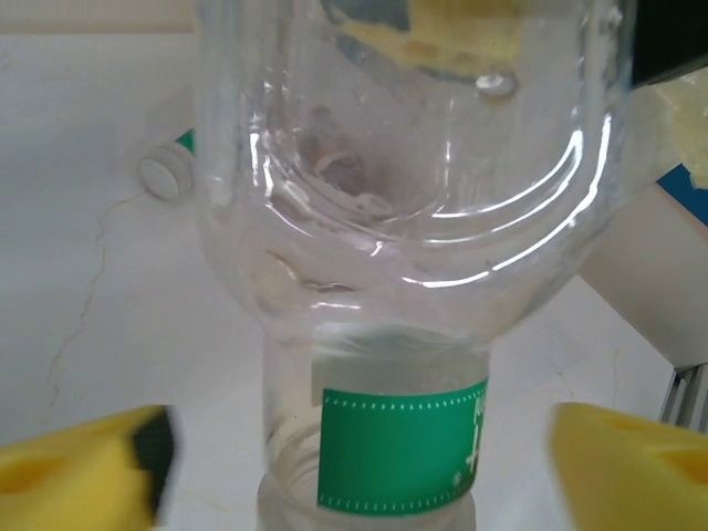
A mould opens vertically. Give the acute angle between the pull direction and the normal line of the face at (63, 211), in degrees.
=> 0
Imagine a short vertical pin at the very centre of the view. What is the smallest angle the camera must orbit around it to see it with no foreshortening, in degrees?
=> 45
